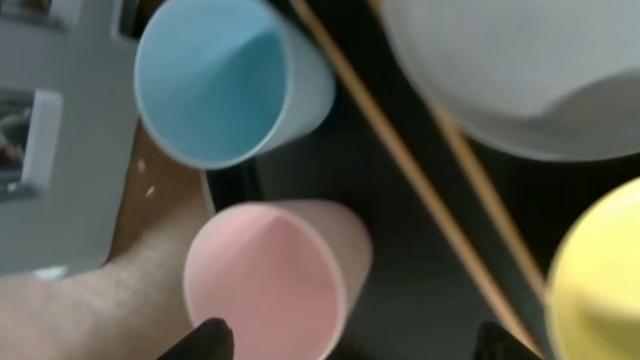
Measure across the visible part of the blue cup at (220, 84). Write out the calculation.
Physical size ~ 7.8 cm
Edges: (159, 146), (285, 20)
Size in pixels = sqrt((285 - 159)**2 + (146 - 20)**2) = 178 px
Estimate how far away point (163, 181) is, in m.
0.320
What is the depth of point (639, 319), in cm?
23.2
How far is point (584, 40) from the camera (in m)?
0.229
